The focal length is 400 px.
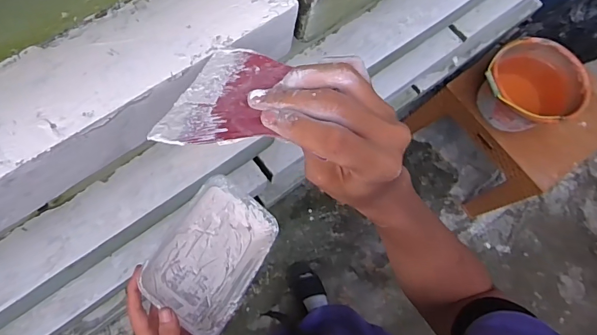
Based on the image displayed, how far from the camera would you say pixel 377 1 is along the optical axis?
70.0 centimetres

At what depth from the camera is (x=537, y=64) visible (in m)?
1.31

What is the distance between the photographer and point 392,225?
33.3cm

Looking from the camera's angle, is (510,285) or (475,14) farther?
(510,285)

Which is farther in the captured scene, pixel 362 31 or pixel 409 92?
pixel 409 92

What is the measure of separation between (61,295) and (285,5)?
69.0 cm

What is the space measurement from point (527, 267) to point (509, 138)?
62.8cm

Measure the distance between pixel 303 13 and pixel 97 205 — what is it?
37.7 cm

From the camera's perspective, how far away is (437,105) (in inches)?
60.03

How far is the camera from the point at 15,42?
0.28 metres

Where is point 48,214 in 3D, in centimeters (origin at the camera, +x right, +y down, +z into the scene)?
(-33.7, 6.3, 52.2)

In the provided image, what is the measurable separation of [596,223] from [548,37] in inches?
35.64

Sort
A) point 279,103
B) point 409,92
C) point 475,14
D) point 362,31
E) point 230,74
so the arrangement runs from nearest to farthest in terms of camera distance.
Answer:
point 279,103 → point 230,74 → point 362,31 → point 475,14 → point 409,92

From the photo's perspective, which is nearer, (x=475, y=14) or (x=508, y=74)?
(x=475, y=14)

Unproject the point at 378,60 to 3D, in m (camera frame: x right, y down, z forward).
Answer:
(0.133, -0.181, 0.681)

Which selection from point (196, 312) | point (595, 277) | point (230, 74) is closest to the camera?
point (230, 74)

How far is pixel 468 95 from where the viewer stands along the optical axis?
1.42 meters

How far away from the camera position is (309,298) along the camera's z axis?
152.1cm

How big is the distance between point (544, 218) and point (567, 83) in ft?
2.28

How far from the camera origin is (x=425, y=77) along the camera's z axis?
51.51 inches

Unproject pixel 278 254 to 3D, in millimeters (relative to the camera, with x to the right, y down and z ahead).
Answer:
(-84, 336, 1588)

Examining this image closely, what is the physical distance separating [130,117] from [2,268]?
34.4 cm

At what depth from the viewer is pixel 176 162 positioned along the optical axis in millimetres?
563
